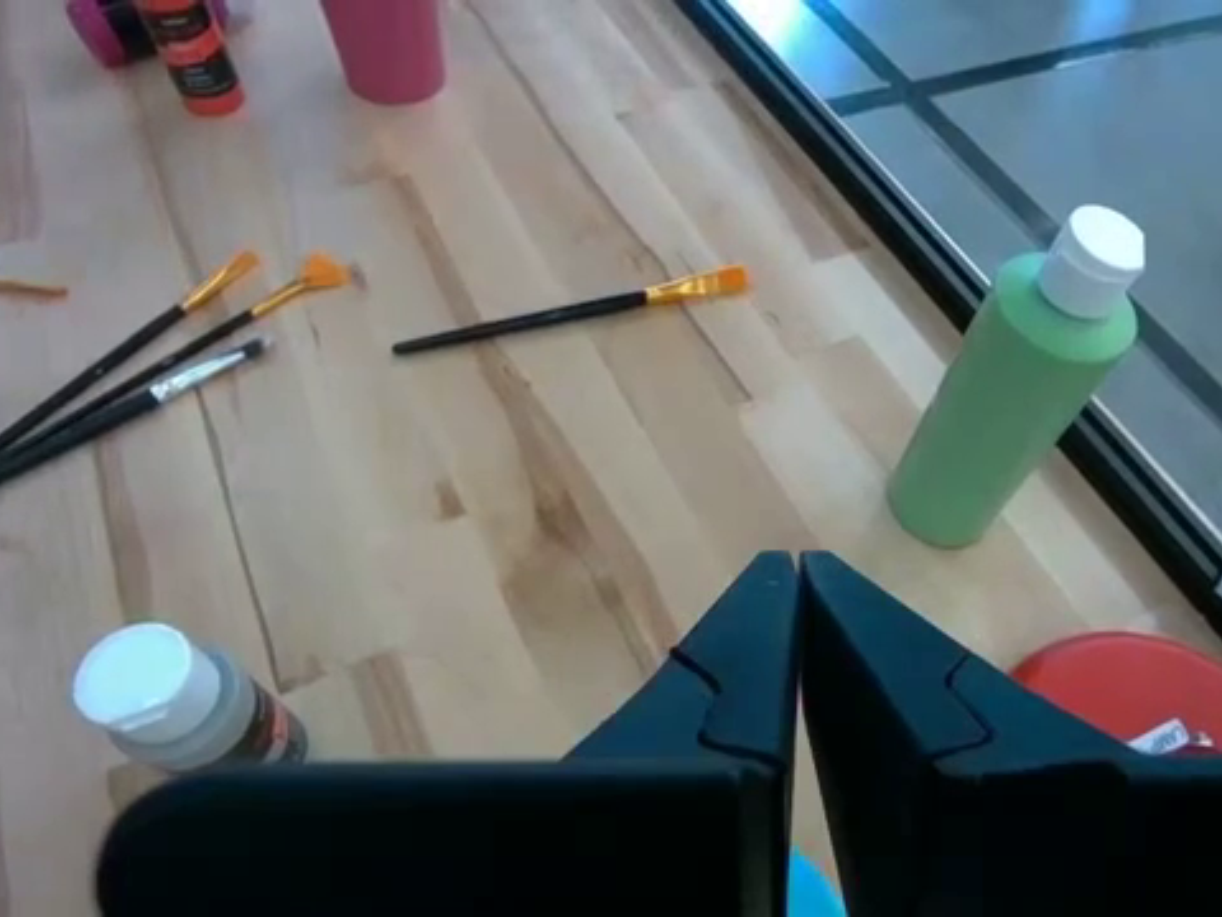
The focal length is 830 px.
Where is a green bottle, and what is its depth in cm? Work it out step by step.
Position in the image: (1052, 329)
Edges: (968, 337), (1074, 417)
Apparent size = sqrt((1074 - 968)^2 + (417 - 337)^2) = 133 px
Physical size: about 4.6 cm
Distance from the camera = focal length * physical size / apparent size = 830 * 4.6 / 133 = 28.7 cm
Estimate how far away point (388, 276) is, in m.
0.424
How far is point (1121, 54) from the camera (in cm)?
228.4
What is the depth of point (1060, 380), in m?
0.275
